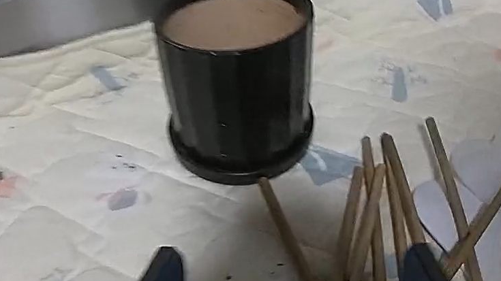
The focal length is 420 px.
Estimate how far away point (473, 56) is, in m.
0.41
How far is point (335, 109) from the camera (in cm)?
34.9
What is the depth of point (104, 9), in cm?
33.2
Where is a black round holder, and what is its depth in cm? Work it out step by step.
Location: (240, 106)
Edges: (163, 81), (309, 81)
Size in the image = 309 - 163 = 146 px
Actual size ~ 9.3 cm
Depth = focal length * actual size / size in the image = 420 * 9.3 / 146 = 26.8 cm
